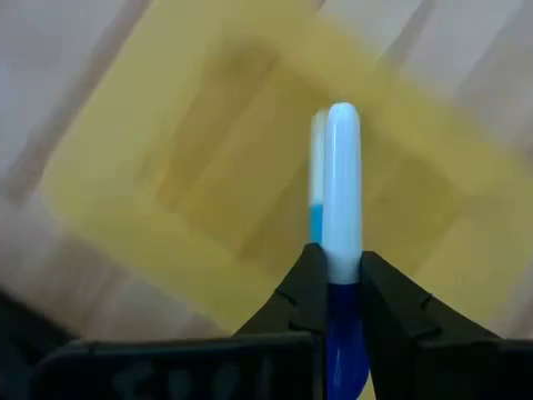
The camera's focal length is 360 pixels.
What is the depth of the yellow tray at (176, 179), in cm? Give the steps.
True span: about 27.4 cm
Edge pixels: (111, 67), (495, 317)
Apparent span = sqrt((495 - 111)^2 + (317 - 67)^2) = 458 px
Distance = focal length * true span / apparent span = 360 * 27.4 / 458 = 21.5 cm
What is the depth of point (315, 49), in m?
0.20
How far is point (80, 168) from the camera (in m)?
0.21
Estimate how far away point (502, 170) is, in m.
0.21
